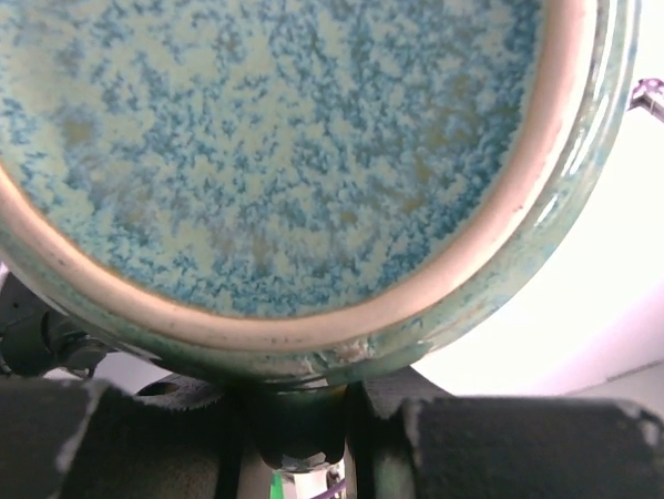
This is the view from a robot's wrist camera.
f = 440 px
In camera coordinates, point (132, 303) has a depth of 7cm.
The Euclidean distance from point (36, 84) to point (230, 260) measures 4cm.
Seen from the camera, point (91, 22) lies at a depth of 7cm.
The estimated depth of point (230, 260) from the camera is 7cm.
The camera's distance to point (36, 84) comes out to 7cm.
The camera is separated from point (36, 130) by 7cm.
Measured from the camera, point (488, 69) is 7cm away.
